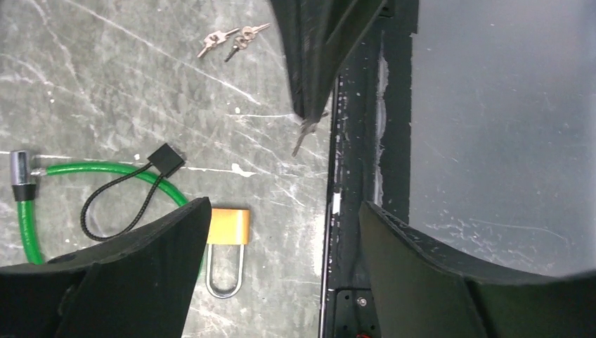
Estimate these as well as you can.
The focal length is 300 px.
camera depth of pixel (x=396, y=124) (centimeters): 46
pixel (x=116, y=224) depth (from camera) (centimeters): 38
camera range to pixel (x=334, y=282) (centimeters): 42
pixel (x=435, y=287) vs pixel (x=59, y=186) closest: pixel (x=435, y=287)
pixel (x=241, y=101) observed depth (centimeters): 42
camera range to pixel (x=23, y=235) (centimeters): 35
